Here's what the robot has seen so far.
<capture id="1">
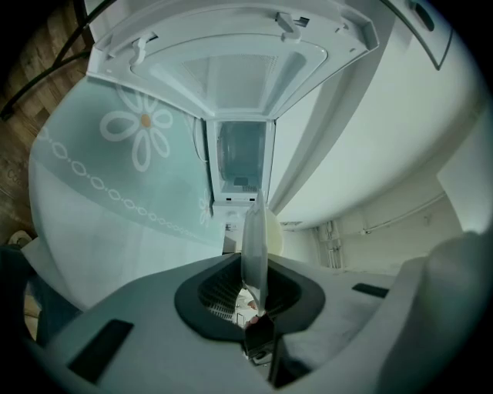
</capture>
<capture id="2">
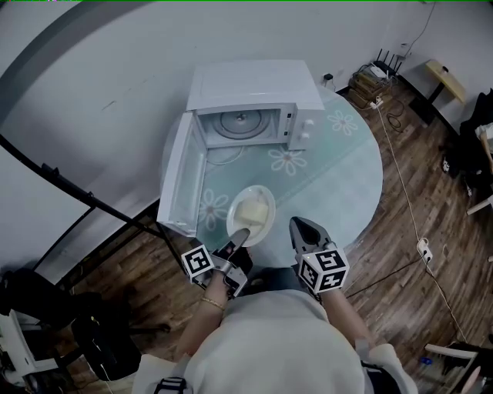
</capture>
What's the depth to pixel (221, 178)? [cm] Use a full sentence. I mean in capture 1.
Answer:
Seen from the camera, pixel (221, 178) lies at a depth of 51.9 cm.
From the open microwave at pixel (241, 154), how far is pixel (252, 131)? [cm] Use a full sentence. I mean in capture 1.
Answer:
The distance from the open microwave at pixel (241, 154) to pixel (252, 131) is 14.4 cm.
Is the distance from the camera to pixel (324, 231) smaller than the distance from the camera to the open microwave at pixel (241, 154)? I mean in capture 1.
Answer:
No.
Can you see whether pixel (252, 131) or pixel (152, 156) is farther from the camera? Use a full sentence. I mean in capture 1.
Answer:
From the camera's viewpoint, the farther of pixel (252, 131) and pixel (152, 156) is pixel (252, 131).
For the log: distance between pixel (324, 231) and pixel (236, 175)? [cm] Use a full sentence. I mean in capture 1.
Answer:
The straight-line distance between pixel (324, 231) and pixel (236, 175) is 322.3 cm.
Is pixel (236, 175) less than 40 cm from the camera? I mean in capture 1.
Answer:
No.
